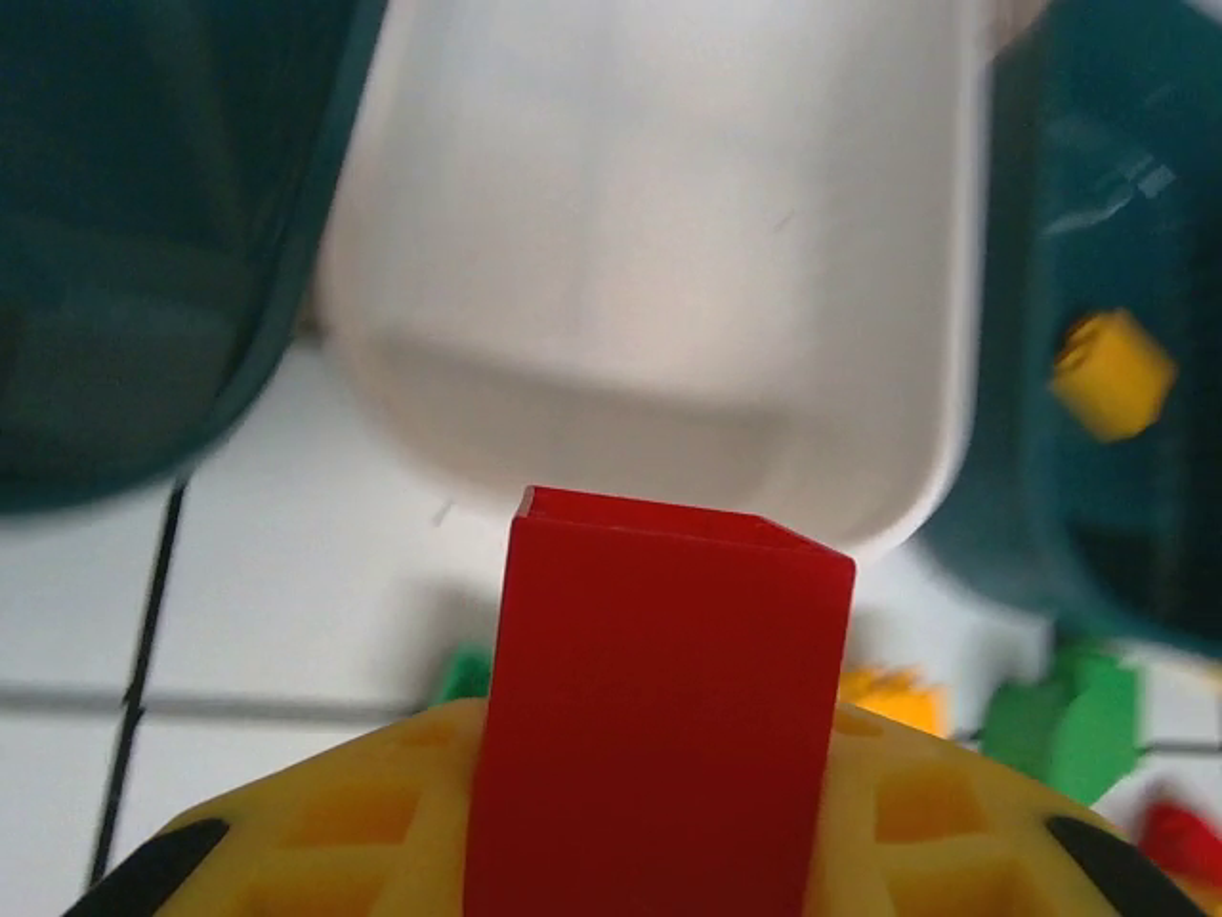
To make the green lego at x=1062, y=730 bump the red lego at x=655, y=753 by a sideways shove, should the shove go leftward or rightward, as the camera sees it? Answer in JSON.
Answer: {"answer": "leftward"}
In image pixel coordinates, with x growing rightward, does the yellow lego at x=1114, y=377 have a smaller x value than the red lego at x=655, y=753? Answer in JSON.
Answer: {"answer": "no"}
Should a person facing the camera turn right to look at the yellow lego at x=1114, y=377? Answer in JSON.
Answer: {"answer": "no"}
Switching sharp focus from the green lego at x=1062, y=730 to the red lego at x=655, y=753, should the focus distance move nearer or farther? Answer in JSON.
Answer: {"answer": "nearer"}
